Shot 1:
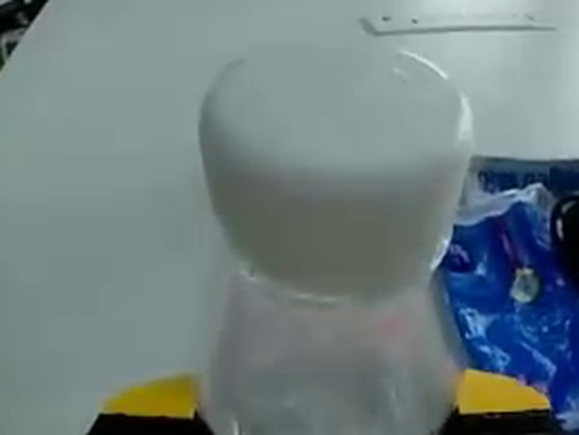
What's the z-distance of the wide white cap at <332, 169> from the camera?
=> 0.054 meters
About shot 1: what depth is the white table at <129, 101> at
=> 0.363 meters
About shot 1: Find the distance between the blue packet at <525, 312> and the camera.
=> 0.196 meters
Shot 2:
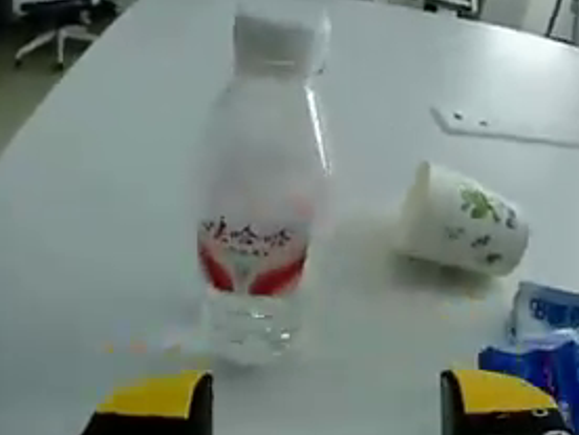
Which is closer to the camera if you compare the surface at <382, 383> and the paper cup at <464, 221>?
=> the surface at <382, 383>
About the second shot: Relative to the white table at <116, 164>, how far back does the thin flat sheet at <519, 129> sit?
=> 0.143 meters
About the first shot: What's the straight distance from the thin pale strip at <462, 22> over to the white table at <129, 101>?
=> 0.399 meters
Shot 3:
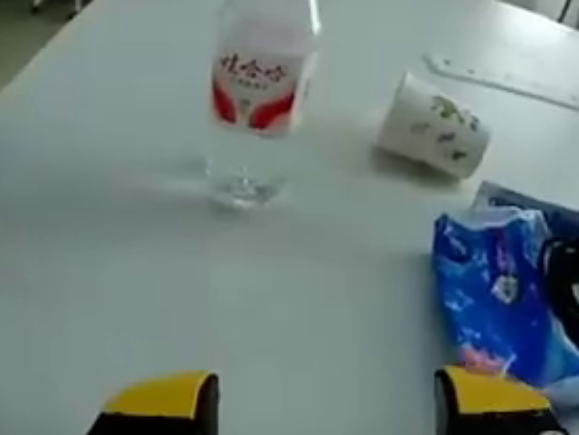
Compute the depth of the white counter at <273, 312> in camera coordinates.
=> 0.227 meters
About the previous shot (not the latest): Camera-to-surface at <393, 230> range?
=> 0.320 meters
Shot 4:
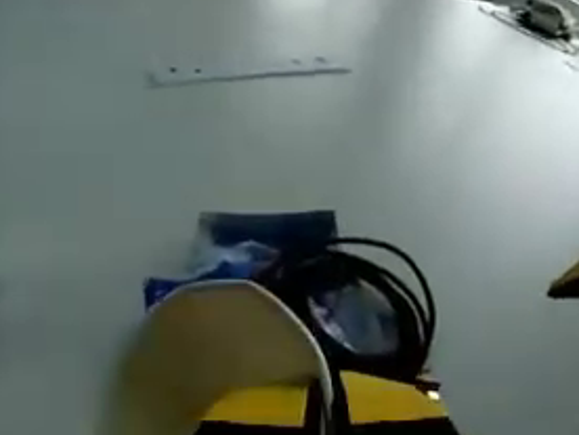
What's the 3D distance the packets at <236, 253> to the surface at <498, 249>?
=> 0.245 meters
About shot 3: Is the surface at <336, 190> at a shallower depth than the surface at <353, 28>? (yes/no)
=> yes
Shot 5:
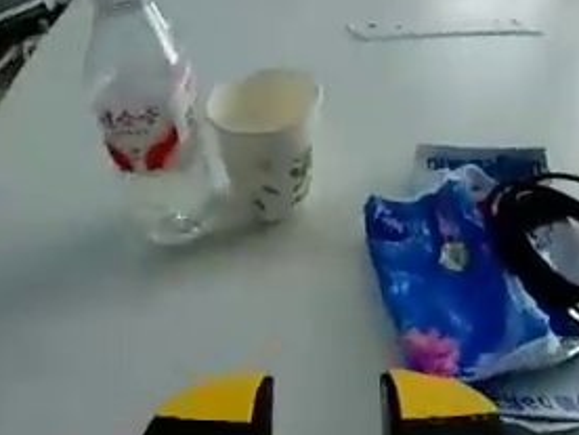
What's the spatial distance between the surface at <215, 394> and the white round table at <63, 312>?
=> 0.184 meters
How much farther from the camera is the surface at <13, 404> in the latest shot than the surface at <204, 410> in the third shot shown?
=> 0.105 meters
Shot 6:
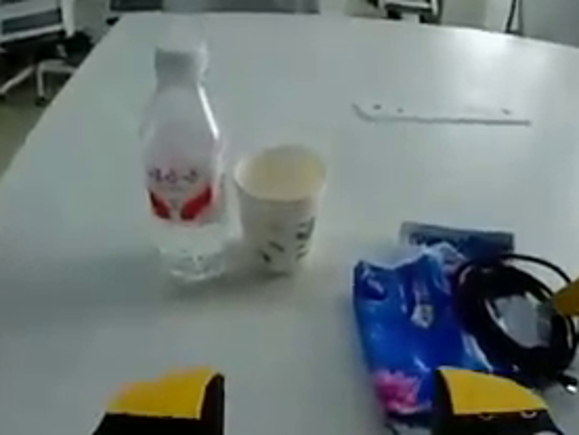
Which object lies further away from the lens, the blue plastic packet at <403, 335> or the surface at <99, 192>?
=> the surface at <99, 192>
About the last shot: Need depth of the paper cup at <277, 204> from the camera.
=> 0.291 meters
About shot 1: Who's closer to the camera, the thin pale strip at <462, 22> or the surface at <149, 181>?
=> the surface at <149, 181>
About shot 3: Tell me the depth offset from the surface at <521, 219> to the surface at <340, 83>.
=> 0.177 meters
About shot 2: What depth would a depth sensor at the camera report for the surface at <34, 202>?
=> 0.296 meters
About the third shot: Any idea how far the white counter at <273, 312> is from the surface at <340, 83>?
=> 0.272 meters
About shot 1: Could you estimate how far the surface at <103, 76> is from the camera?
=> 0.400 meters
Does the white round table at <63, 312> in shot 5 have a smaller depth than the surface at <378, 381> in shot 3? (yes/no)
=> no
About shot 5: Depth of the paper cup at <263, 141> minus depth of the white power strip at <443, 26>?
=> -0.286 meters
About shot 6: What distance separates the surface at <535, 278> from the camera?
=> 0.321 meters
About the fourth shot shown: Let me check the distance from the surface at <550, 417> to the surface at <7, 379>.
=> 0.344 meters
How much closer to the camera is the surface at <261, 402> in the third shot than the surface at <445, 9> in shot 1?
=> 0.318 meters
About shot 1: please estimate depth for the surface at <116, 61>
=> 0.419 meters
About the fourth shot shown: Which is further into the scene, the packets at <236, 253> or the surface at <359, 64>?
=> the surface at <359, 64>
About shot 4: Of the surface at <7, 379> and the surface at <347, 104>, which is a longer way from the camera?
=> the surface at <347, 104>
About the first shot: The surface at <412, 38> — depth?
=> 0.437 meters
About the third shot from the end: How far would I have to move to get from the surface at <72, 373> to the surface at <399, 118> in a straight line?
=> 0.452 meters
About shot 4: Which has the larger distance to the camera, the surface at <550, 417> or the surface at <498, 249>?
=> the surface at <498, 249>
